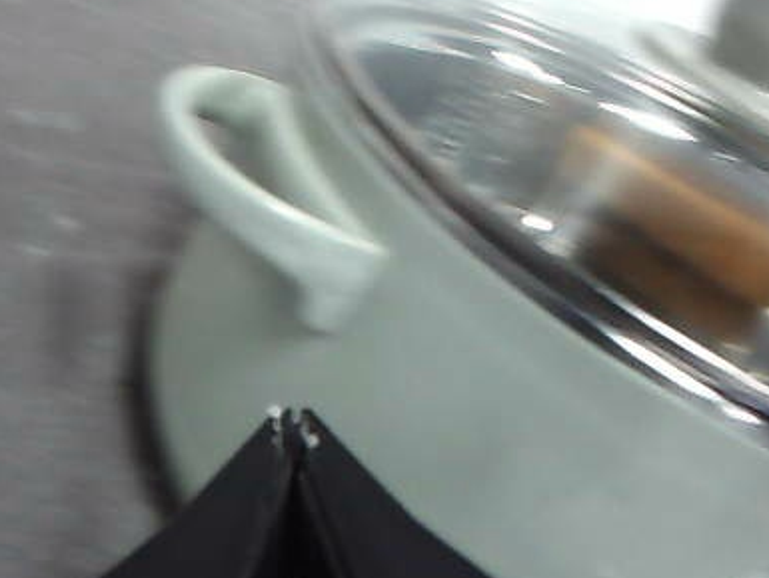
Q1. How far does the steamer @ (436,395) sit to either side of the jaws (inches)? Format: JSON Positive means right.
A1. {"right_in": 1.2}

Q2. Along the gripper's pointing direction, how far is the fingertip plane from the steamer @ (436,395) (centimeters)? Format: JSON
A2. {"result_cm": 5.4}

